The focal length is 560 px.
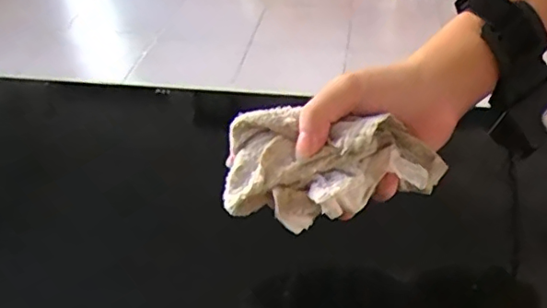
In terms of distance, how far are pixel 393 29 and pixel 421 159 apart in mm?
1841

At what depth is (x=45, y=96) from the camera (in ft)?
1.99

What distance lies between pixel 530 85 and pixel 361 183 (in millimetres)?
131

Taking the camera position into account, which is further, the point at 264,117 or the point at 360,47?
the point at 360,47

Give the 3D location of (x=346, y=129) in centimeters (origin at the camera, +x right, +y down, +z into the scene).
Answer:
(4.1, -1.4, 31.3)

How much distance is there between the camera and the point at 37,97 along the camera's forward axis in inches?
23.75

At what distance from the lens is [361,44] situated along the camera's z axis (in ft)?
6.36

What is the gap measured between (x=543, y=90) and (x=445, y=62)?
7.0 cm

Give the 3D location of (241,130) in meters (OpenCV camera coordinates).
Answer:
(-0.018, -0.014, 0.333)

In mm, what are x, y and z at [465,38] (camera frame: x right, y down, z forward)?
(118, -71, 338)

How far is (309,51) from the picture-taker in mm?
1828

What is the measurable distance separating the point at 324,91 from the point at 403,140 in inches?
2.41

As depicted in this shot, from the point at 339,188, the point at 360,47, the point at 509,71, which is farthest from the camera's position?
the point at 360,47

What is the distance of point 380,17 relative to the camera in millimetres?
2070

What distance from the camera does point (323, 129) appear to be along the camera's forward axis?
319mm

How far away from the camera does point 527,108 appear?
0.34 meters

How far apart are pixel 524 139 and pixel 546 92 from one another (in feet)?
0.11

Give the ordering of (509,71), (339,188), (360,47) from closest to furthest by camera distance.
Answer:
(339,188), (509,71), (360,47)

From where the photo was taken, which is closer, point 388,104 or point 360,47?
point 388,104

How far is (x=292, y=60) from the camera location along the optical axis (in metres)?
1.79

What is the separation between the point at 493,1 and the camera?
0.34m

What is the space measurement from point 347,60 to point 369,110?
5.223 feet
